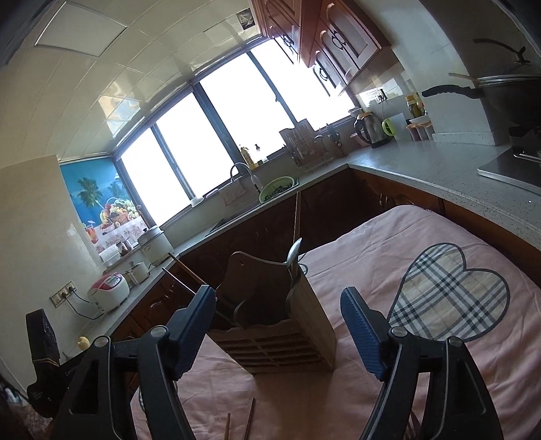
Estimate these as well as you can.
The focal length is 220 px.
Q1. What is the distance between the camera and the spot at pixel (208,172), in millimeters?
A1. roughly 1934 millimeters

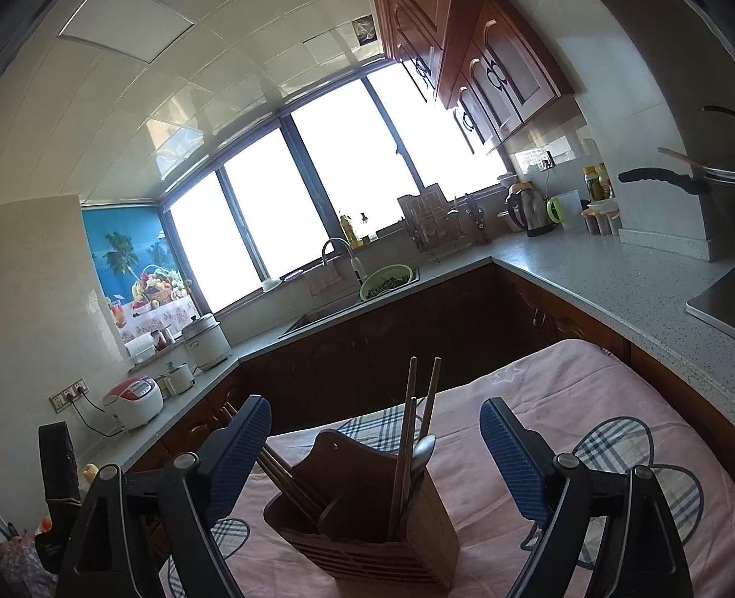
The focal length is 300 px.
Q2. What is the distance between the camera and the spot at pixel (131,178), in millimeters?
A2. roughly 1432 millimeters

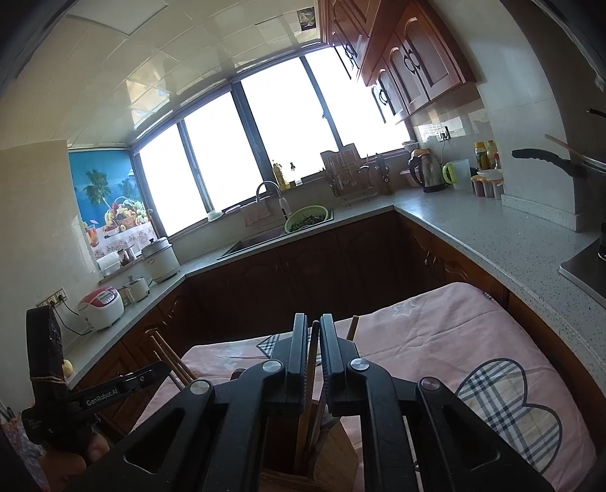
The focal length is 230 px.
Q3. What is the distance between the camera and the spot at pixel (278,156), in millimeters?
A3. roughly 1640 millimeters

